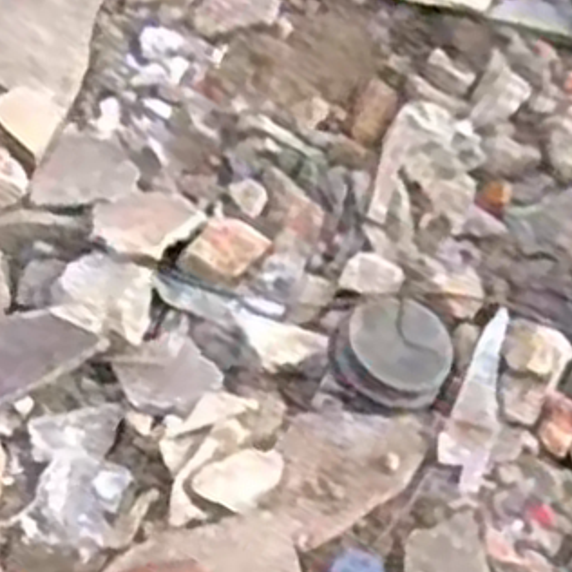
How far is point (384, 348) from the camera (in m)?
0.76
